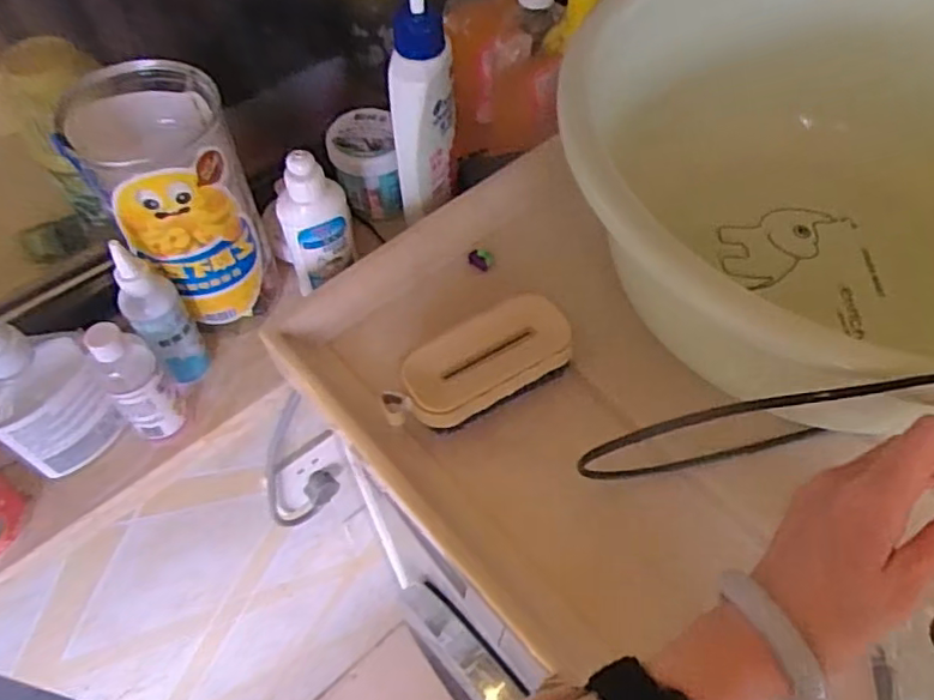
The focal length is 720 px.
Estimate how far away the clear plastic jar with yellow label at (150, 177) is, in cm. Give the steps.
Opposite edges: (124, 61), (212, 327)
True span across the view ≈ 20.7 cm
Apparent span = √((212 - 124)² + (327 - 61)²) = 280 px
Depth = focal length · true span / apparent span = 720 · 20.7 / 280 = 53.2 cm
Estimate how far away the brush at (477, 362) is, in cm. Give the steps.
Opposite edges: (385, 414), (566, 316)
True span across the view ≈ 14.2 cm
Apparent span = √((566 - 385)² + (414 - 316)²) = 206 px
Depth = focal length · true span / apparent span = 720 · 14.2 / 206 = 49.6 cm
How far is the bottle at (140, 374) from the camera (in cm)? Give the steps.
Opposite edges: (97, 323), (168, 439)
True span across the view ≈ 9.5 cm
Apparent span = √((168 - 97)² + (439 - 323)²) = 136 px
Depth = focal length · true span / apparent span = 720 · 9.5 / 136 = 50.3 cm
